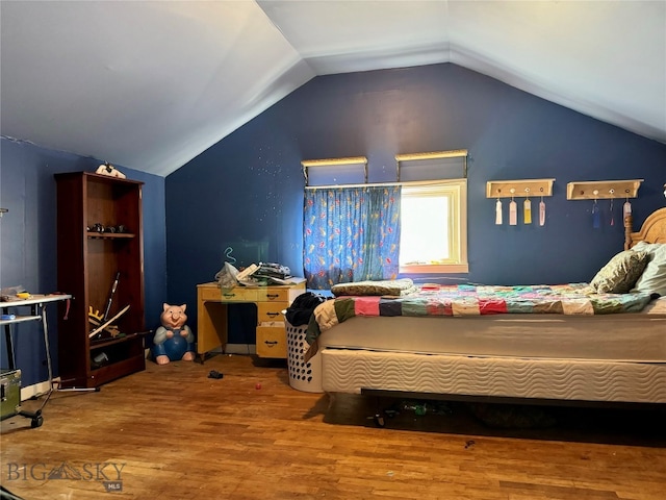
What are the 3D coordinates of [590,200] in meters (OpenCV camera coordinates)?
(2.24, -0.43, 3.81)

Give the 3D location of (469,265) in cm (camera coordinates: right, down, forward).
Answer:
(127, 14, 407)

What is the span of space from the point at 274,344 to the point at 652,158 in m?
3.61

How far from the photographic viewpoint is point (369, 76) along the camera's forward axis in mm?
4262

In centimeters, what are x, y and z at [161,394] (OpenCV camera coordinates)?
(-130, 110, 334)

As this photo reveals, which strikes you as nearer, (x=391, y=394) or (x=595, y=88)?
(x=391, y=394)

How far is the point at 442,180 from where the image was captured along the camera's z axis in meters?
4.09

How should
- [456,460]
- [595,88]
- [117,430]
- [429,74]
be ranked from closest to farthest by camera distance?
1. [456,460]
2. [117,430]
3. [595,88]
4. [429,74]

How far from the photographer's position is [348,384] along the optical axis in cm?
274

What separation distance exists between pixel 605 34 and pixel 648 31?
0.25 metres

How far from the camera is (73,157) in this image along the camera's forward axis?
12.2 ft

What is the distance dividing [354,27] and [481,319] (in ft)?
7.63

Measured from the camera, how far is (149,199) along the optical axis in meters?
4.60

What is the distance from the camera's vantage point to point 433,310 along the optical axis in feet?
8.75

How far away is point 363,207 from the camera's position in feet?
13.8

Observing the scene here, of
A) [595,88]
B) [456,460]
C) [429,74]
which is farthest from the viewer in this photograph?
[429,74]

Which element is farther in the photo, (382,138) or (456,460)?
(382,138)

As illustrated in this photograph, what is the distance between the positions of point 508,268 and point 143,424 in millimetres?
3184

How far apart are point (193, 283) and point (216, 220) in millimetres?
744

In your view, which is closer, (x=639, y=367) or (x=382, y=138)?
(x=639, y=367)

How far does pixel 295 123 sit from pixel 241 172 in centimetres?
76

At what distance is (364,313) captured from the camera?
2760 mm

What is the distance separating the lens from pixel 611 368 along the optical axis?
2396 mm
